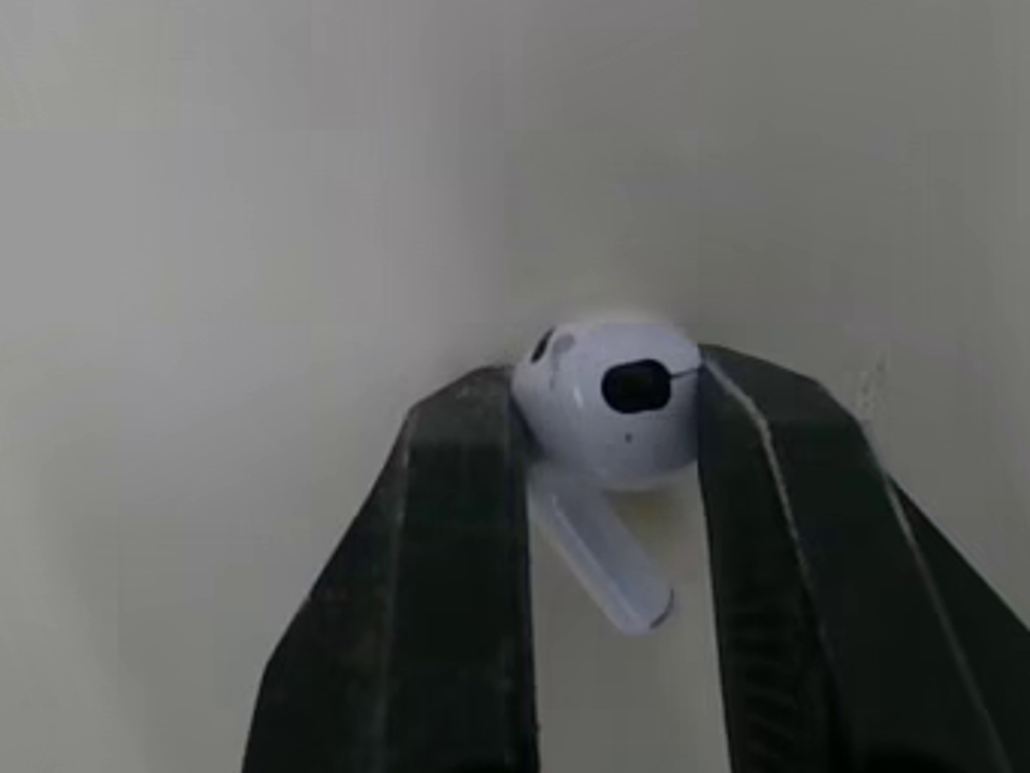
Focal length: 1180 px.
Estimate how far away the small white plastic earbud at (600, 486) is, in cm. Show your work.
True size: about 2.4 cm
Edge pixels: (597, 598), (607, 317)
Apparent size = sqrt((607 - 597)^2 + (598 - 317)^2) = 281 px
Depth = focal length * true size / apparent size = 1180 * 2.4 / 281 = 10.1 cm
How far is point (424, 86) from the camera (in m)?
0.098
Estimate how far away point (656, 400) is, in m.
0.091
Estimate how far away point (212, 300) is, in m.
0.100
